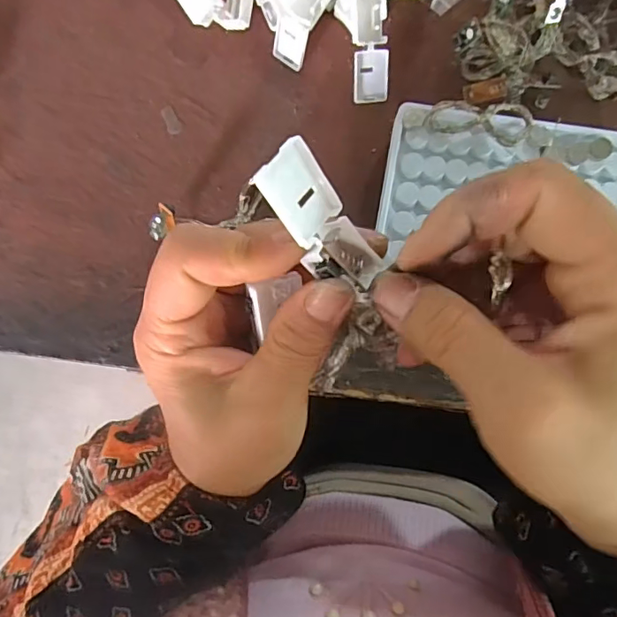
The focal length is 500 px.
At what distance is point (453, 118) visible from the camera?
26.8cm

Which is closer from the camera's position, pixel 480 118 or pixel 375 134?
pixel 480 118

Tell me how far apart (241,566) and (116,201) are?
0.224m

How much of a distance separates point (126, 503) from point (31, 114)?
0.255m

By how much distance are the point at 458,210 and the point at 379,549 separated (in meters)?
0.248

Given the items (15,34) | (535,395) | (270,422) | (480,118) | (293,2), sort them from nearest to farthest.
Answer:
(535,395) → (270,422) → (480,118) → (293,2) → (15,34)

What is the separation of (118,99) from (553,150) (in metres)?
0.258

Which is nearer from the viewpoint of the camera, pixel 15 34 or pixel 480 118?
pixel 480 118

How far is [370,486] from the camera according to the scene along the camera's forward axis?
35.3 cm

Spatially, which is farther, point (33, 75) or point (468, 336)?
point (33, 75)

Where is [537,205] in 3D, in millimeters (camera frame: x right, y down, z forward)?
(62, -28, 139)

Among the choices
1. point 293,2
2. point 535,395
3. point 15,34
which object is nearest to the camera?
point 535,395

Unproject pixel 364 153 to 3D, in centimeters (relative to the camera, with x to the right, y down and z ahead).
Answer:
(3.4, -9.3, 30.8)

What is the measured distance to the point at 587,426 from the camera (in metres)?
0.132

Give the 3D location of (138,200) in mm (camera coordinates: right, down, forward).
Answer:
(-106, -67, 313)

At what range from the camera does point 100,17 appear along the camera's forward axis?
12.70 inches

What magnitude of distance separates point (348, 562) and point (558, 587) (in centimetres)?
13.9

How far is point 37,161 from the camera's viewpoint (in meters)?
0.319

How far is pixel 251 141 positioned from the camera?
31.3 cm

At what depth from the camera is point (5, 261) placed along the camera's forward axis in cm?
31.6

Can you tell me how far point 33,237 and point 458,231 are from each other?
27.7 centimetres

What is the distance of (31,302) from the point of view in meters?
0.316

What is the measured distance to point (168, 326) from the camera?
0.171 m
